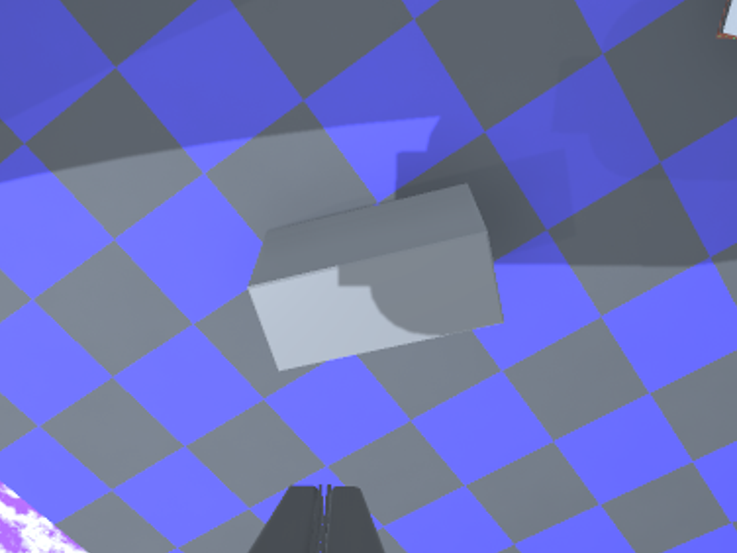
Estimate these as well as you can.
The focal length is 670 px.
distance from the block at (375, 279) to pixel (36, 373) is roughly one hundred ninety millimetres
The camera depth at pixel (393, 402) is three hundred thirty-two millimetres.
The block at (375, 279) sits two hundred forty-one millimetres from the camera.
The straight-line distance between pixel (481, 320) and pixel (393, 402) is one hundred millimetres.
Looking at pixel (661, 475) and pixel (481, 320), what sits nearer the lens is pixel (481, 320).
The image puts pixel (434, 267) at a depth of two hundred thirty-nine millimetres.
